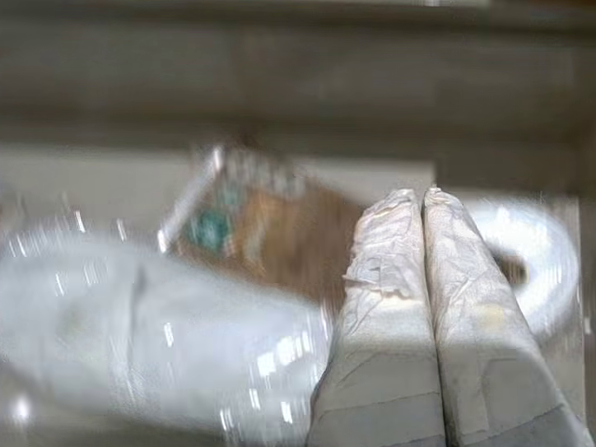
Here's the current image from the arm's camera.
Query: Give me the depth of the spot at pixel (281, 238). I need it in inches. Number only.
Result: 15.6
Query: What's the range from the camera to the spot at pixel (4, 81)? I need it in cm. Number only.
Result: 46.9
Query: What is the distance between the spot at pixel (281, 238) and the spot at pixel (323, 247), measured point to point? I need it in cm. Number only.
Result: 3.4
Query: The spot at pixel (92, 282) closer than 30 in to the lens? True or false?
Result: True
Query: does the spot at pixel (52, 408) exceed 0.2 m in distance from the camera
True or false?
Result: True
